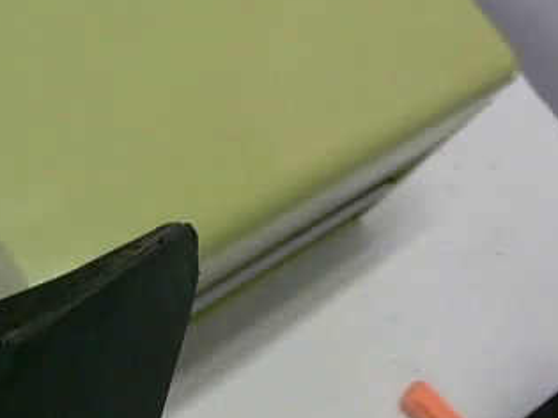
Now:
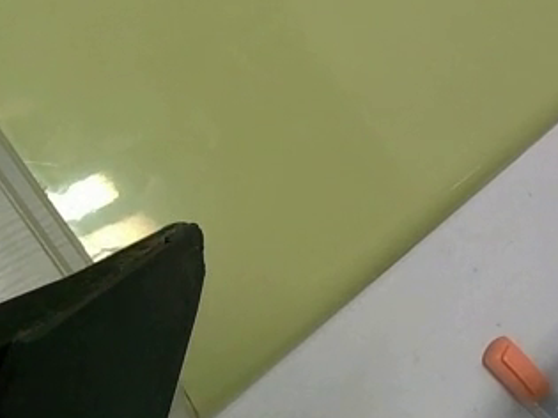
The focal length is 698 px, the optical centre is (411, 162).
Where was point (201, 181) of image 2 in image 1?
[75, 161]
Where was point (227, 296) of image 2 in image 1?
[88, 242]
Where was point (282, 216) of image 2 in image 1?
[141, 191]
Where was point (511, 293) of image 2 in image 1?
[429, 342]
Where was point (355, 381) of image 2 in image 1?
out of view
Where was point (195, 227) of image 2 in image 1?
on the gripper
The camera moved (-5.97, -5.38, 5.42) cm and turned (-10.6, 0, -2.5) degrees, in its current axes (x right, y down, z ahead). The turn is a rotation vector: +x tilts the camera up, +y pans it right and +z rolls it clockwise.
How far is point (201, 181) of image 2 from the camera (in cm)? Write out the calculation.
In image 1: (75, 161)
Lens distortion: small
Without the rotation = (75, 161) rotated by (10.6, 0, 2.5) degrees = (72, 15)
Shift in y = 15 - 181 = -166 px
Pixels from centre = 15 - 162 = -147 px
Depth = (focal length * move down - pixels from centre * move ahead) / shift = (698 * (-5.38) - (-147) * 5.42) / (-166) = (-3755.24 - (-796.74)) / (-166) = -2958.5 / (-166) = 17.8 cm
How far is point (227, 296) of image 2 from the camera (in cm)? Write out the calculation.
In image 1: (88, 242)
Lens distortion: small
Without the rotation = (88, 242) rotated by (10.6, 0, 2.5) degrees = (88, 98)
Shift in y = 98 - 296 = -198 px
Pixels from centre = 98 - 162 = -64 px
Depth = (focal length * move down - pixels from centre * move ahead) / shift = (698 * (-5.38) - (-64) * 5.42) / (-198) = (-3755.24 - (-346.88)) / (-198) = -3408.36 / (-198) = 17.2 cm
